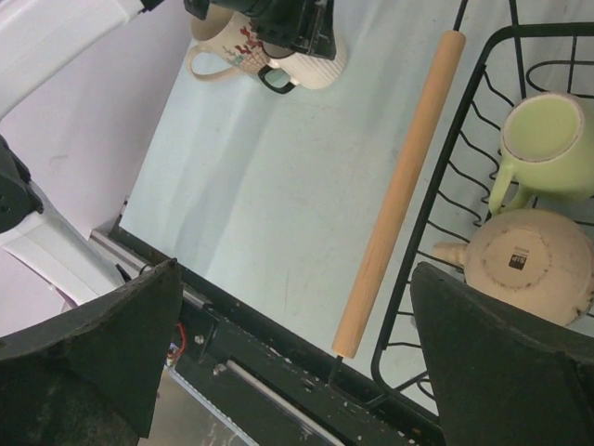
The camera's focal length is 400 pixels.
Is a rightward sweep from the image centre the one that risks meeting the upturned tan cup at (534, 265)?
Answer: yes
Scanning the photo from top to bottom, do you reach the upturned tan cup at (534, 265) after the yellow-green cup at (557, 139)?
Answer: yes
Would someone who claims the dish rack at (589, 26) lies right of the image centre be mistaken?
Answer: no
